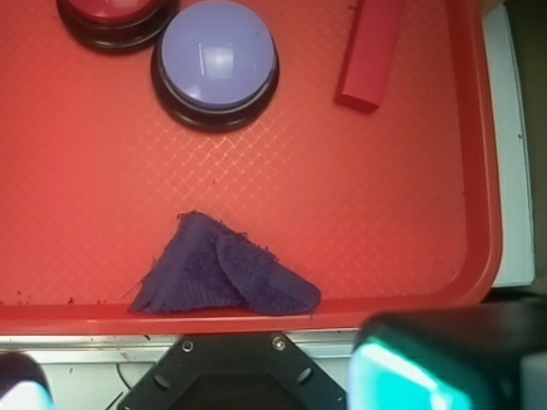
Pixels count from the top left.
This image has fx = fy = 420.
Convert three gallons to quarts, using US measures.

12 quarts

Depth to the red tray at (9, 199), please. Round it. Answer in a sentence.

The camera sees the red tray at (9, 199) at a depth of 26 cm.

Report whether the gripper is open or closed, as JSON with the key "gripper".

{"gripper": "open"}

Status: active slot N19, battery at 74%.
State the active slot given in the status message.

N19

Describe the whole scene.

A textured red tray holds two dome-shaped push buttons with black bases, one red and one lavender, along with a red rectangular block. A folded, frayed dark purple-blue cloth lies near the tray's edge closest to the gripper. Dark gripper parts show along the bottom of the view, with a teal glow on the right one.

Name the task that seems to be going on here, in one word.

Unclear

